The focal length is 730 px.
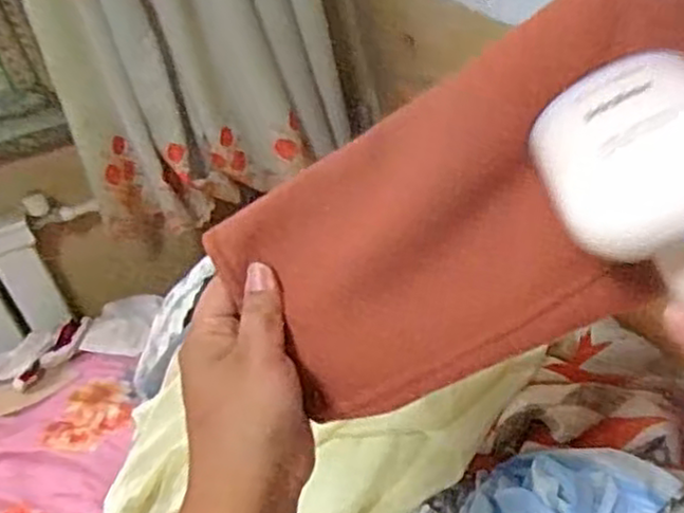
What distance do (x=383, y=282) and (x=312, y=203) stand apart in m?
0.062

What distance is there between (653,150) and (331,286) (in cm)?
20.5

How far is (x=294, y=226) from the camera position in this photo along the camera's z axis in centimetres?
44.0

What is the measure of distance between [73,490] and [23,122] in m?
0.730

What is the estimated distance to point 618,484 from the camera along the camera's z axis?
751 millimetres

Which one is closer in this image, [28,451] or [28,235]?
[28,451]

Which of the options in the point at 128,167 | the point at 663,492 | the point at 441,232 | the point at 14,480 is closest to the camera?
the point at 441,232

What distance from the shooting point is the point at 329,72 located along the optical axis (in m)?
1.590

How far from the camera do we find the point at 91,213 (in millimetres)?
1604

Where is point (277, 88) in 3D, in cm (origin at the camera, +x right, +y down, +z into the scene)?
(-12.2, -33.9, 150.8)

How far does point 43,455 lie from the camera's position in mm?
1409

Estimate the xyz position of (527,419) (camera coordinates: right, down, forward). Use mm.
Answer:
(207, 182, 808)

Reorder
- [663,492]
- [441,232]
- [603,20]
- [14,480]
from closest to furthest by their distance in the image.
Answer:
[603,20], [441,232], [663,492], [14,480]

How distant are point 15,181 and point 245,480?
1.379 m

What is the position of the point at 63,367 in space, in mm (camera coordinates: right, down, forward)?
(-520, 209, 1598)

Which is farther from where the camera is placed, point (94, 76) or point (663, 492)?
point (94, 76)

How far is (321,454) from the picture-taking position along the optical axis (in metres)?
0.782

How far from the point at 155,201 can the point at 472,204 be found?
51.57 inches

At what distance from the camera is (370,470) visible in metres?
0.795

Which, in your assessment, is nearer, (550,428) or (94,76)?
(550,428)

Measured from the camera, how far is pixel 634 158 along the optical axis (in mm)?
293

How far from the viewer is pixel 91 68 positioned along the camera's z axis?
4.687ft

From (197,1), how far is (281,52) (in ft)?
0.600
